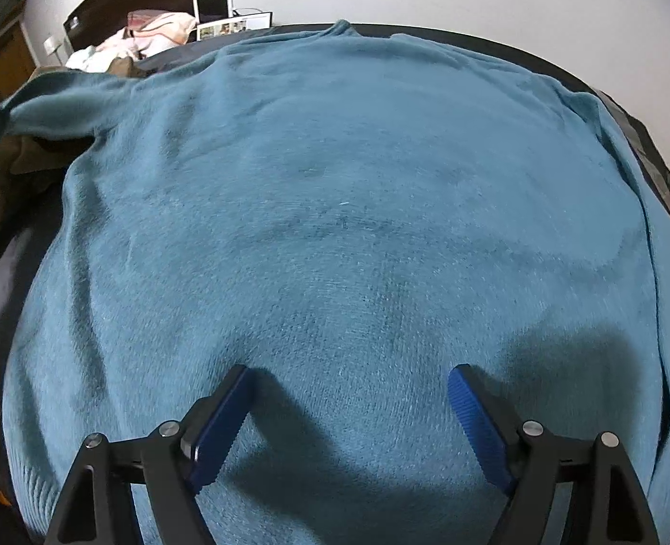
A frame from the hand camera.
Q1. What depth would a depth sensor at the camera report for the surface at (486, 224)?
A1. Looks like 0.133 meters.

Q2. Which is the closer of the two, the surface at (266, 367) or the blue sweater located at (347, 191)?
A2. The surface at (266, 367).

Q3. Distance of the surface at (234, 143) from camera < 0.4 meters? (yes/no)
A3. Yes

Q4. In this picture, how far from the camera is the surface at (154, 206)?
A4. Looks like 0.157 meters.

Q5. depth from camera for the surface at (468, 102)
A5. About 0.189 meters.

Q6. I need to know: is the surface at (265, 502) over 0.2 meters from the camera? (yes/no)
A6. No

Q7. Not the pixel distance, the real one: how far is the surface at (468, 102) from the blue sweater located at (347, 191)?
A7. Around 0.142 meters, point to point.

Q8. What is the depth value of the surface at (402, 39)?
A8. The surface at (402, 39) sits about 0.243 meters away.

